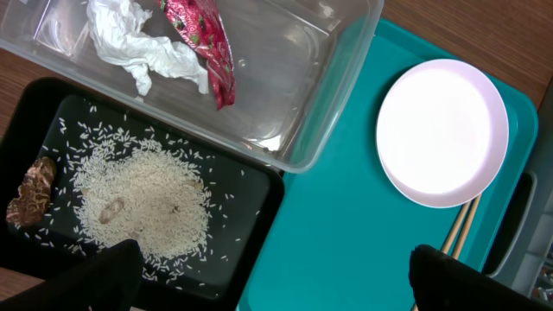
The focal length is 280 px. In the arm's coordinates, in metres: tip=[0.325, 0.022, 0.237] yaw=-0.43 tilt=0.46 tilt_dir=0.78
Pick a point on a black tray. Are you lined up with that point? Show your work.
Black tray: pixel (53, 100)
Going straight down, the gripper lands at: (242, 178)
Error right in the picture ≈ -0.198 m
Error up in the picture ≈ 0.085 m
Picture right, in the arm's axes = (cos(yaw), sin(yaw)) = (cos(-0.43), sin(-0.43)) = (0.909, -0.417)
Picture up, in the arm's axes = (-sin(yaw), cos(yaw)) = (0.417, 0.909)
Move = error right × picture right + error up × picture up = -0.198 × (0.909, -0.417) + 0.085 × (0.417, 0.909) = (-0.145, 0.160) m
Goal = tip + move = (0.325, 0.022) + (-0.145, 0.160) = (0.180, 0.182) m
Length of the move = √((-0.145)² + 0.160²) = 0.216 m
Lined up (within 0.02 m)? 0.216 ≥ 0.02, so no
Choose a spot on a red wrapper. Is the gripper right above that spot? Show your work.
Red wrapper: pixel (193, 14)
Going straight down, the gripper lands at: (242, 178)
Error right in the picture ≈ -0.052 m
Error up in the picture ≈ 0.171 m
Picture right, in the arm's axes = (cos(yaw), sin(yaw)) = (cos(-0.43), sin(-0.43)) = (0.909, -0.417)
Picture up, in the arm's axes = (-sin(yaw), cos(yaw)) = (0.417, 0.909)
Move = error right × picture right + error up × picture up = -0.052 × (0.909, -0.417) + 0.171 × (0.417, 0.909) = (0.024, 0.177) m
Goal = tip + move = (0.325, 0.022) + (0.024, 0.177) = (0.349, 0.199) m
Length of the move = √(0.024² + 0.177²) = 0.179 m
Lined up (within 0.02 m)? 0.179 ≥ 0.02, so no
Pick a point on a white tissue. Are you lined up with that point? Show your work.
White tissue: pixel (135, 51)
Going straight down, the gripper lands at: (242, 178)
Error right in the picture ≈ -0.106 m
Error up in the picture ≈ 0.130 m
Picture right, in the arm's axes = (cos(yaw), sin(yaw)) = (cos(-0.43), sin(-0.43)) = (0.909, -0.417)
Picture up, in the arm's axes = (-sin(yaw), cos(yaw)) = (0.417, 0.909)
Move = error right × picture right + error up × picture up = -0.106 × (0.909, -0.417) + 0.130 × (0.417, 0.909) = (-0.042, 0.162) m
Goal = tip + move = (0.325, 0.022) + (-0.042, 0.162) = (0.283, 0.184) m
Length of the move = √((-0.042)² + 0.162²) = 0.167 m
Lined up (within 0.02 m)? 0.167 ≥ 0.02, so no
